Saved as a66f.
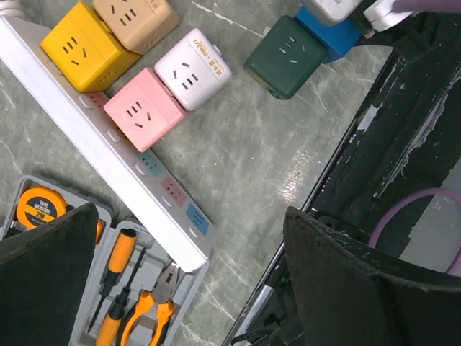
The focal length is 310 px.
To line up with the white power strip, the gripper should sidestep left.
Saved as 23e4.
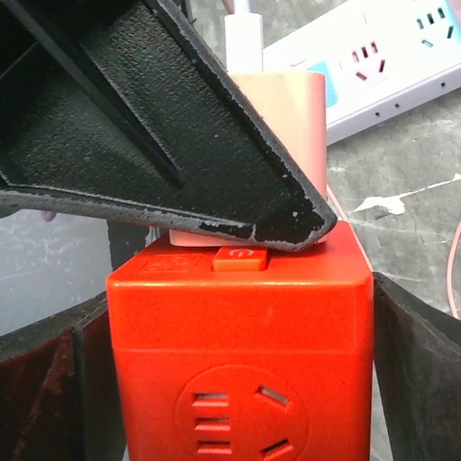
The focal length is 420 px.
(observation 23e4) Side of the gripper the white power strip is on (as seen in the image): right
